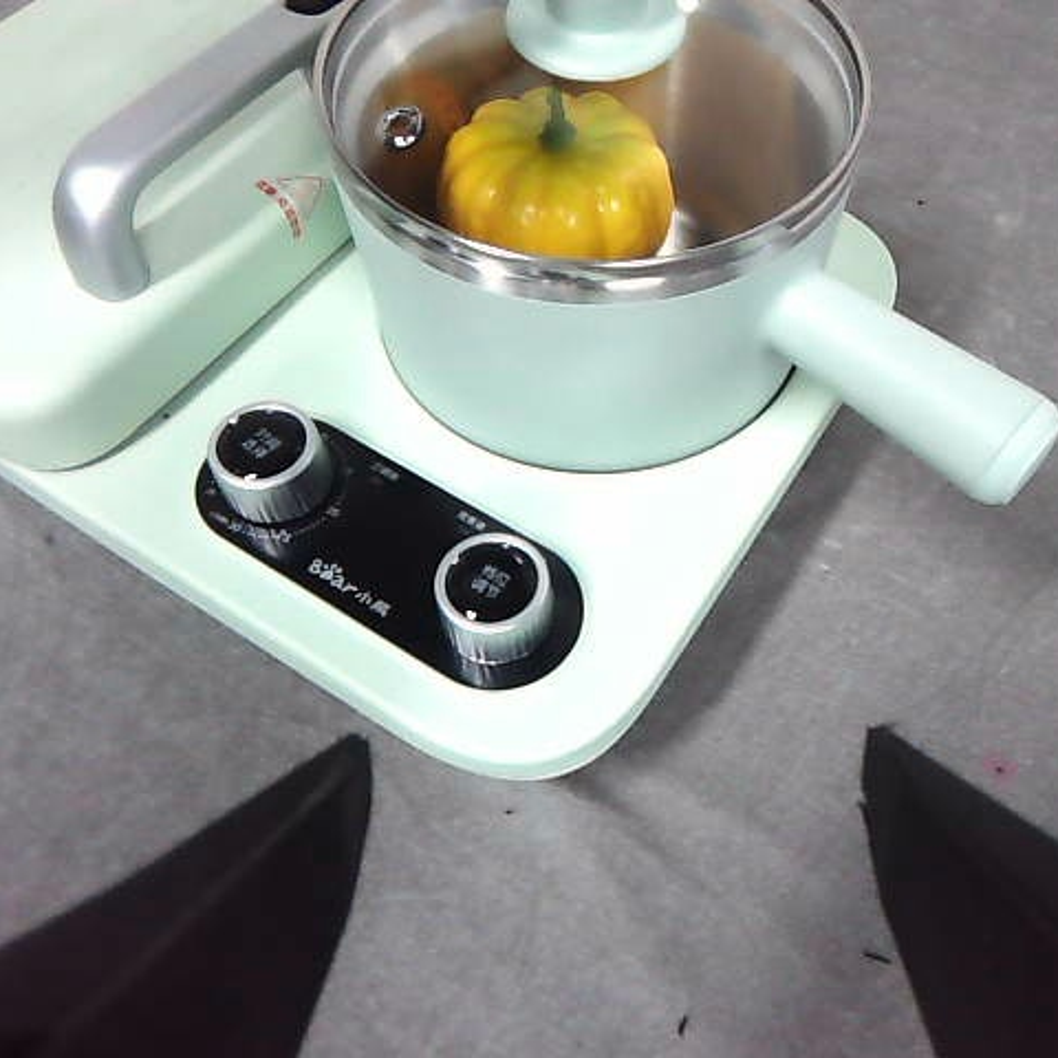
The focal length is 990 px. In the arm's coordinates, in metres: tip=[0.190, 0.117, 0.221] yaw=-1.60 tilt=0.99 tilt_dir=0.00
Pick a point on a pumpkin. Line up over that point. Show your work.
Pumpkin: pixel (556, 177)
Spot straight below the gripper: (634, 1032)
Offset right in the picture ≈ -0.023 m
Offset up in the picture ≈ 0.232 m
Picture right, in the arm's axes = (cos(yaw), sin(yaw)) = (cos(-1.60), sin(-1.60)) = (-0.029, -1.000)
Picture up, in the arm's axes = (-sin(yaw), cos(yaw)) = (1.000, -0.029)
Move = offset right · picture right + offset up · picture up = -0.023 · (-0.029, -1.000) + 0.232 · (1.000, -0.029) = (0.233, 0.016) m
Goal = tip + move = (0.190, 0.117) + (0.233, 0.016) = (0.423, 0.133) m
Distance to move = √(0.233² + 0.016²) = 0.234 m
Lined up to begin with (within 0.02 m)? 0.234 ≥ 0.02, so no
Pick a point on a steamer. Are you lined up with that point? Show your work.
Steamer: pixel (576, 351)
Spot straight below the gripper: (634, 1032)
Offset right in the picture ≈ -0.013 m
Offset up in the picture ≈ 0.151 m
Picture right, in the arm's axes = (cos(yaw), sin(yaw)) = (cos(-1.60), sin(-1.60)) = (-0.029, -1.000)
Picture up, in the arm's axes = (-sin(yaw), cos(yaw)) = (1.000, -0.029)
Move = offset right · picture right + offset up · picture up = -0.013 · (-0.029, -1.000) + 0.151 · (1.000, -0.029) = (0.151, 0.009) m
Goal = tip + move = (0.190, 0.117) + (0.151, 0.009) = (0.341, 0.126) m
Distance to move = √(0.151² + 0.009²) = 0.151 m
Lined up (within 0.02 m)? 0.151 ≥ 0.02, so no
